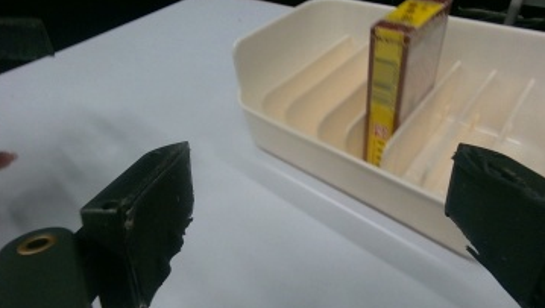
Query: Tell me the distance between the camera and point (336, 293).
Result: 8 inches from the camera.
Query: Estimate how far from the lens point (308, 113) is.
Result: That's 10 inches.
Query: So which is further, point (261, 211) or point (63, 58)?
Result: Point (63, 58) is farther.
Query: Measure how far point (336, 293) and point (403, 78) are from each other.
Result: My estimate is 5 inches.
Query: Could you estimate how far point (495, 286) is from the camera?
Result: 8 inches.
Query: How far from the camera would you say point (403, 78) is?
Result: 7 inches or so.
Query: From where this photo was taken, how far away is point (138, 275)?
Result: About 3 inches.
Query: Roughly how far is point (138, 275) from point (495, 286) in the actual scene?
Result: Best guess: 8 inches.
